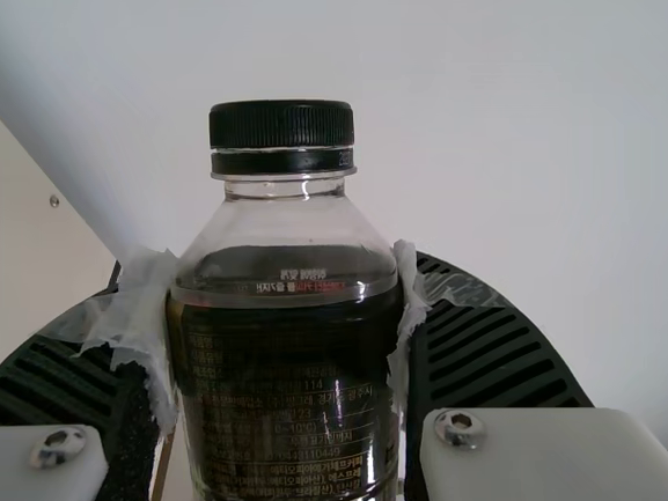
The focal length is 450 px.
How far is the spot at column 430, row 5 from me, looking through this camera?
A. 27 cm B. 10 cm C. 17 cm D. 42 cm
D
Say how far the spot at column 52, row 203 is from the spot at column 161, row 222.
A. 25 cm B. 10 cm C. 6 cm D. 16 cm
D
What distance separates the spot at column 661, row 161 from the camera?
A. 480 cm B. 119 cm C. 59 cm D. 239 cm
C
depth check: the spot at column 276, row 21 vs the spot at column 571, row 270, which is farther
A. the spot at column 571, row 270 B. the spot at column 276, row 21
A
